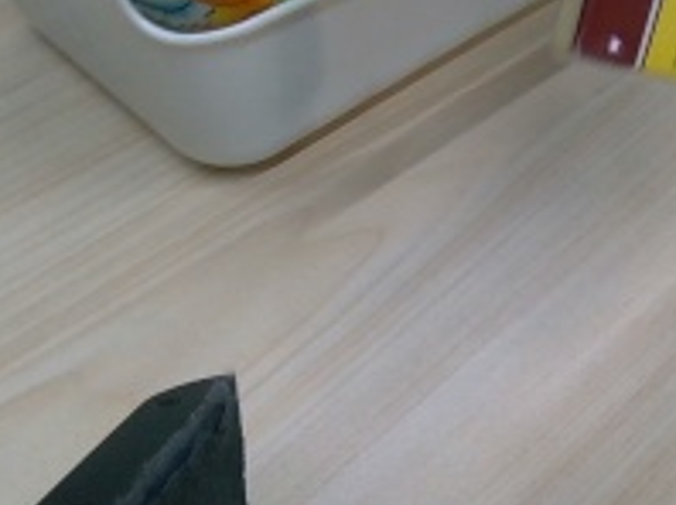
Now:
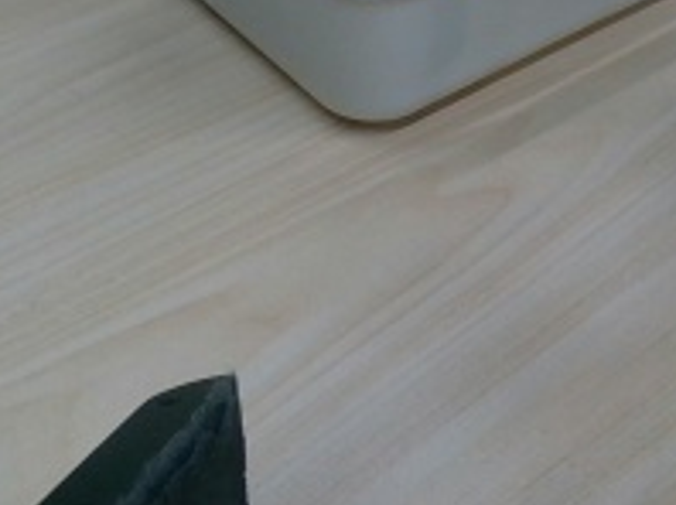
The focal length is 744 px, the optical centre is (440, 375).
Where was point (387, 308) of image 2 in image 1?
[252, 371]
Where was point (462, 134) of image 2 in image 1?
[334, 170]
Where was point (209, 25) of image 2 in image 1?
[66, 70]
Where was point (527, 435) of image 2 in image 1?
[400, 500]
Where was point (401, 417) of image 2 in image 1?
[265, 493]
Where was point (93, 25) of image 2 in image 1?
out of view
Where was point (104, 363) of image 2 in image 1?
out of view
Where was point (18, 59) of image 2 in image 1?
out of view
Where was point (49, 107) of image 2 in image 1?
out of view
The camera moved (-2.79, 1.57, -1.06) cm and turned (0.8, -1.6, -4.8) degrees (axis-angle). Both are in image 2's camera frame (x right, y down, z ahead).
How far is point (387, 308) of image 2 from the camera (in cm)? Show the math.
Same point in image 1: (252, 371)
Lens distortion: small
With the camera's turn undone = (252, 371) rotated by (-0.8, 1.6, 4.8) degrees = (275, 367)
Parallax in x = 275 - 387 = -112 px
Pixels from centre = 275 - 440 = -165 px
Depth = (focal length × move right - pixels from centre × move ahead) / parallax = (744 × (-2.79) - (-165) × (-1.06)) / (-112) = (-2075.76 - 174.9) / (-112) = -2250.66 / (-112) = 20.1 cm
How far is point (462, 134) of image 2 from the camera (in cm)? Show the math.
Same point in image 1: (334, 170)
Lens distortion: small
With the camera's turn undone = (334, 170) rotated by (-0.8, 1.6, 4.8) degrees = (372, 175)
Parallax in x = 372 - 462 = -90 px
Pixels from centre = 372 - 440 = -68 px
Depth = (focal length × move right - pixels from centre × move ahead) / parallax = (744 × (-2.79) - (-68) × (-1.06)) / (-90) = (-2075.76 - 72.08) / (-90) = -2147.84 / (-90) = 23.9 cm
